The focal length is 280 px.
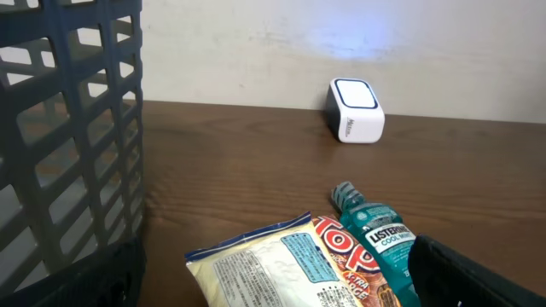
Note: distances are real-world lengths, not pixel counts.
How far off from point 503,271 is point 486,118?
0.533 metres

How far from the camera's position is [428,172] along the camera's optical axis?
0.459 metres

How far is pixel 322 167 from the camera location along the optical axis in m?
0.432

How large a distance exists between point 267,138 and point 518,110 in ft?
2.199

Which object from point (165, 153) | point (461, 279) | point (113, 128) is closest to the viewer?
point (461, 279)

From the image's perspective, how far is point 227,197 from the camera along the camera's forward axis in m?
0.350

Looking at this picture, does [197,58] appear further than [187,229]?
Yes

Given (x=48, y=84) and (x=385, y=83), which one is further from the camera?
(x=385, y=83)

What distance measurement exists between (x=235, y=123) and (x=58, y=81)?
0.405 meters

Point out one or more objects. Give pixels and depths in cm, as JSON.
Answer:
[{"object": "bag", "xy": [281, 269], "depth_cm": 22.4}, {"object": "bottle", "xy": [375, 239], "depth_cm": 27.8}, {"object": "scanner", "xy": [354, 110], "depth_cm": 48.2}]

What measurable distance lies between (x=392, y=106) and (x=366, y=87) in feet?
0.497

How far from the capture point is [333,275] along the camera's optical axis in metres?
0.234

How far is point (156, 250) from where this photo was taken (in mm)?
273

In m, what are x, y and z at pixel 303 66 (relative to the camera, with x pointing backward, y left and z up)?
(-0.568, -0.057, 0.179)

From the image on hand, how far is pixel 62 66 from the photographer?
0.119 meters

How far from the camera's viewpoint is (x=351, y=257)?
26.3cm

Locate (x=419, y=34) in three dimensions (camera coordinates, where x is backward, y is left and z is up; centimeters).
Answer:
(-56.1, -29.4, 24.5)

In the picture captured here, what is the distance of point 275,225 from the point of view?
28.5 centimetres
